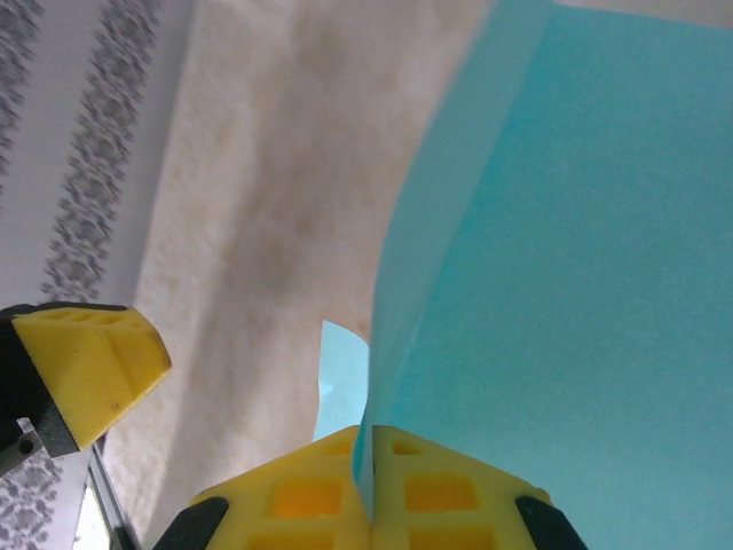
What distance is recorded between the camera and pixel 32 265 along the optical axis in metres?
0.60

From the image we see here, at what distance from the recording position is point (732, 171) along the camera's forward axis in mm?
129

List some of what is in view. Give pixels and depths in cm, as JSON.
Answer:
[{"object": "sheet", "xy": [561, 275], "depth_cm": 16.2}]

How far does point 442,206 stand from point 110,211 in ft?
2.00

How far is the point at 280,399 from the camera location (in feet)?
0.96

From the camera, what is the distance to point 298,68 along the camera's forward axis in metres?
0.35

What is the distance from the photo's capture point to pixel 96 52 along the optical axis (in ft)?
2.06

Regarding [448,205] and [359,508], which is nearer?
[359,508]

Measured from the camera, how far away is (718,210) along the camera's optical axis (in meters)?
0.13

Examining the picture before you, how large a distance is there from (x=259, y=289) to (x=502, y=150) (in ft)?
0.71

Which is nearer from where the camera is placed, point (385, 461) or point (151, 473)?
point (385, 461)

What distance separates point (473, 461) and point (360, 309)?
173mm

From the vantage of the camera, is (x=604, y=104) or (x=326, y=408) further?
(x=326, y=408)

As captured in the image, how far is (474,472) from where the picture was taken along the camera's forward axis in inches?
2.79

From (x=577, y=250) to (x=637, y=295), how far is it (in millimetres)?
25

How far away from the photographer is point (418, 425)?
194 mm

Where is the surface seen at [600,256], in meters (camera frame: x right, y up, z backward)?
(0.080, 0.008, -0.153)

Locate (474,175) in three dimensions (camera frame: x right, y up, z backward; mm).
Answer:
(47, 46, -198)
